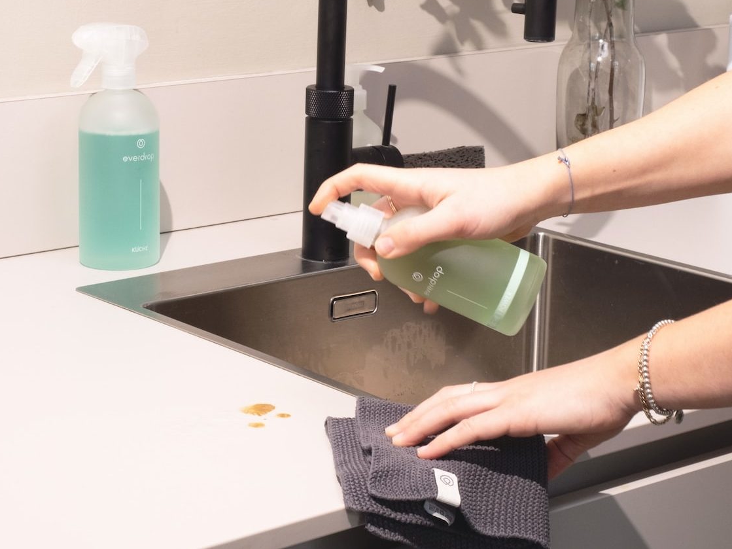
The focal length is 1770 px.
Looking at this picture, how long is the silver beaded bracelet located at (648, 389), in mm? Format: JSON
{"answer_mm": 68}
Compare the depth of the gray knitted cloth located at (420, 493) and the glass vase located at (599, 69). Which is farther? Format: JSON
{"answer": "glass vase"}
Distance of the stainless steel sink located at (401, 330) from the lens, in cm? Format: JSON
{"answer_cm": 168.5}
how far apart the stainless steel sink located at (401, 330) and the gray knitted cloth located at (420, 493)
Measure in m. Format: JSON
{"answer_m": 0.519}
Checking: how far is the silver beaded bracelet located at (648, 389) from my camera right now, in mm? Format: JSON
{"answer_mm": 1199}
